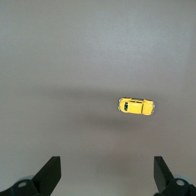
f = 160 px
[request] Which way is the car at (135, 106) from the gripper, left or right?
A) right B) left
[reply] A)
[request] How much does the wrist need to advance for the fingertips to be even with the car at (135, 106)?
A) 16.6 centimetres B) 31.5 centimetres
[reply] B)
